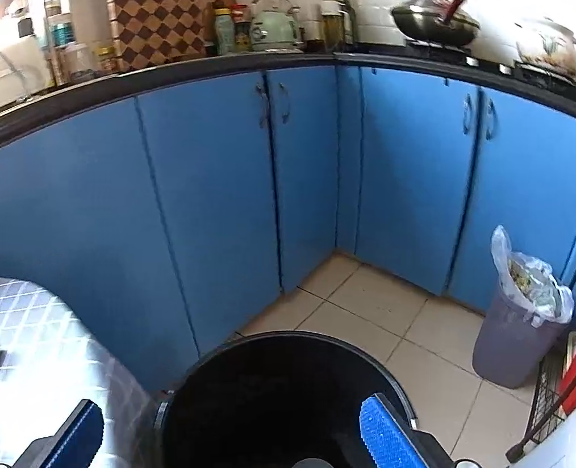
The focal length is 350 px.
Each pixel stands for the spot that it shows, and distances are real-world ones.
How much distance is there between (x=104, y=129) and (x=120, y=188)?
0.390 feet

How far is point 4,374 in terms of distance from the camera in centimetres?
19.8

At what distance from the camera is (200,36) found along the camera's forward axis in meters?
1.04

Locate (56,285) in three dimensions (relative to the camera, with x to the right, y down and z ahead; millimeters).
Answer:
(-408, 77, 519)

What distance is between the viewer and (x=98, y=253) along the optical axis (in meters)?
0.58

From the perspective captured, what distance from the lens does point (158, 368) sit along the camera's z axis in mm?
787

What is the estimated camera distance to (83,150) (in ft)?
1.68

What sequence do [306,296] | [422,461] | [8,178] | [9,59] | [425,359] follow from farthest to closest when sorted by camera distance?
[306,296], [425,359], [9,59], [8,178], [422,461]

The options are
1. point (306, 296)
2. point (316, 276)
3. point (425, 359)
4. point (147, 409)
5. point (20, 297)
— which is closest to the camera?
point (147, 409)

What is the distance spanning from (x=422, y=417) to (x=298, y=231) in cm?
67.1

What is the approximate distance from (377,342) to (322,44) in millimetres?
1180

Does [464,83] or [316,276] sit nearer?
[464,83]

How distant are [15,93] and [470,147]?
1.25 m

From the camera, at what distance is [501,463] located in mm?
637

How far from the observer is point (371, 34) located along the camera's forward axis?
140.1cm

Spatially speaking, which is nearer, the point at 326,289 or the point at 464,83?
the point at 464,83

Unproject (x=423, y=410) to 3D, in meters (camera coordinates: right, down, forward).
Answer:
(0.384, 0.447, 0.805)

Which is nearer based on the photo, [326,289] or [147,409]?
[147,409]

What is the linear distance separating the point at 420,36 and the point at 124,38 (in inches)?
37.84

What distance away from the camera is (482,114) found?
836 millimetres

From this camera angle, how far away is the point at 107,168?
559mm

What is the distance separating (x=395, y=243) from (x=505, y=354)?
54.6cm

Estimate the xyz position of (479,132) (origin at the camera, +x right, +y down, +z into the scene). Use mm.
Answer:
(547, -311, 864)
